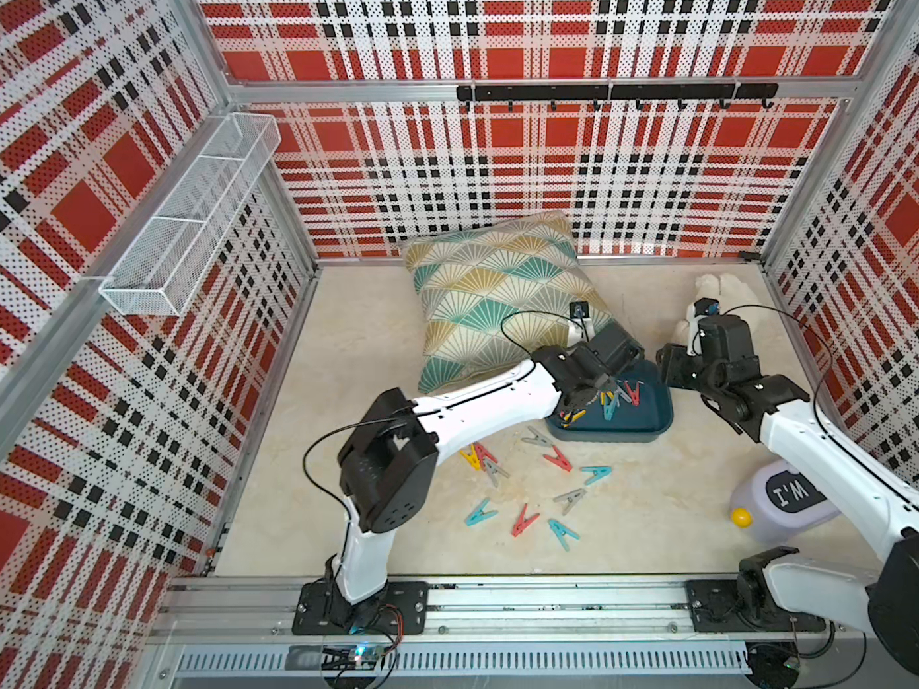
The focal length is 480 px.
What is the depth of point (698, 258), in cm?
128.1
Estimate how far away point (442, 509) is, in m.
0.855
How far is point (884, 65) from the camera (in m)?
0.865
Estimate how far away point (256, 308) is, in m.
1.052
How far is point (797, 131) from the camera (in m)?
1.010
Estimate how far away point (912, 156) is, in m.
0.827
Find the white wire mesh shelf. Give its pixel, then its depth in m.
(164, 267), 0.706 m
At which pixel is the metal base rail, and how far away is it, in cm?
(485, 634), 72.8 cm
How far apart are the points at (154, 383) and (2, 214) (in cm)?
31.0
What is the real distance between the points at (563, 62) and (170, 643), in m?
1.153
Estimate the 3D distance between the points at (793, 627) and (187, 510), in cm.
98.9
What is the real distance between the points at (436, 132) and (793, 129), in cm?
74.2
